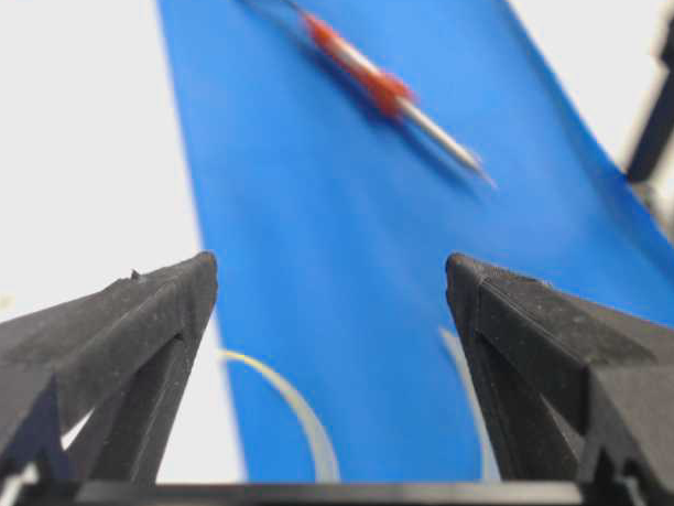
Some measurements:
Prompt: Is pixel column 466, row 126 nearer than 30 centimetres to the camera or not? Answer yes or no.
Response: No

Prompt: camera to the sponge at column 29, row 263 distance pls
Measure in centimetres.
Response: Not found

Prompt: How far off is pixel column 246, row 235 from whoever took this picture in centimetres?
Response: 42.6

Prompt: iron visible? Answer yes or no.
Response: Yes

